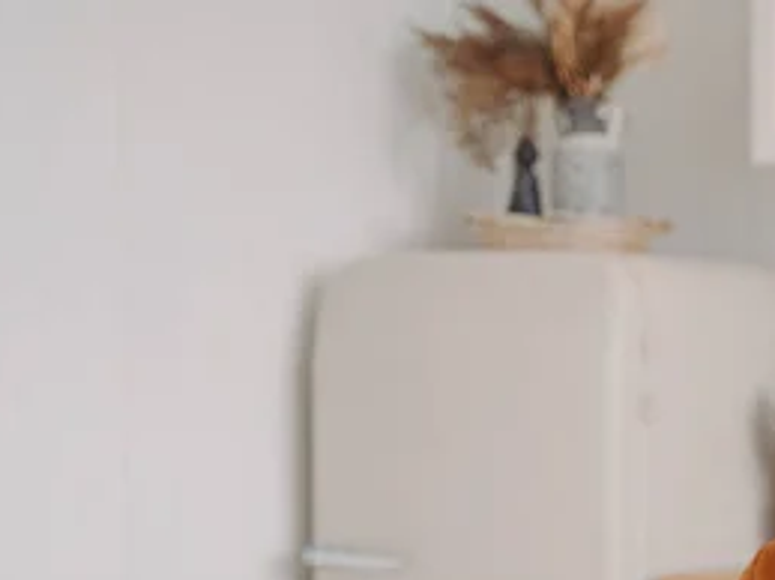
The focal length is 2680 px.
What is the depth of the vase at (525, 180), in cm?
448.4
